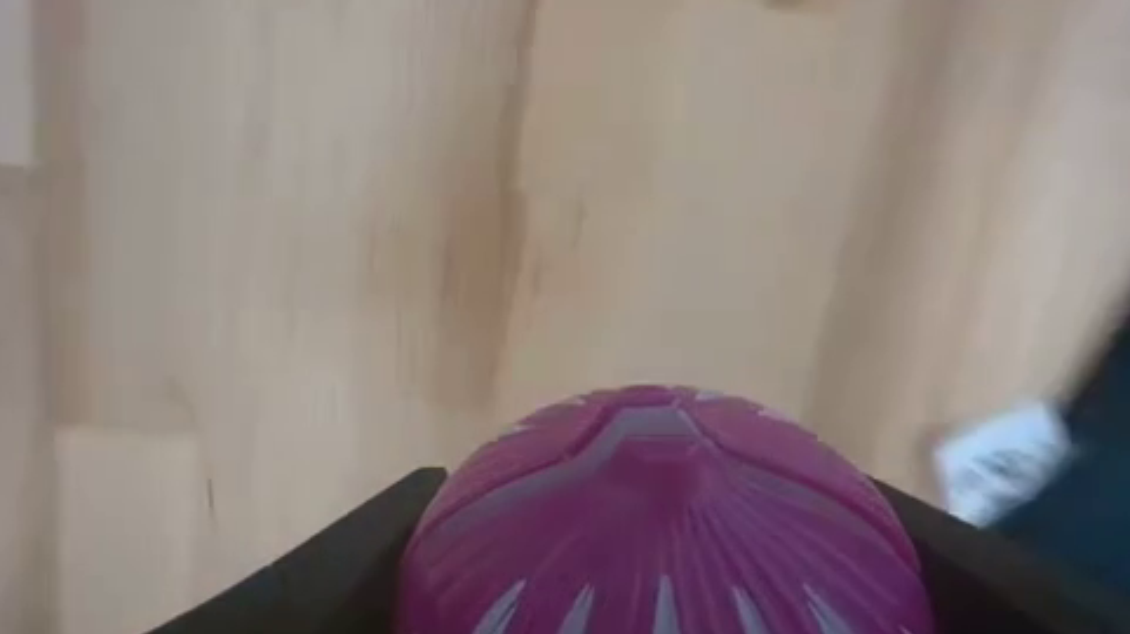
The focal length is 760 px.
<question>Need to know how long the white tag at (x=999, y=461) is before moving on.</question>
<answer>5.0 cm.</answer>
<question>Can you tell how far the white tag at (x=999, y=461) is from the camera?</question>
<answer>27.4 cm.</answer>
